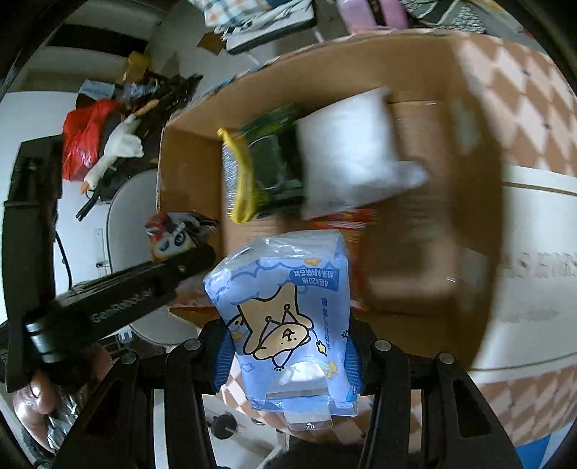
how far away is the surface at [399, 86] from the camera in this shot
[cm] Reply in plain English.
Maybe 17 cm.
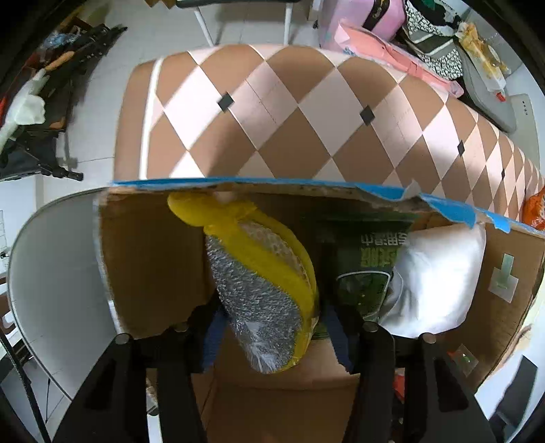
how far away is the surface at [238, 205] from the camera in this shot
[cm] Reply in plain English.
Maybe 8 cm.
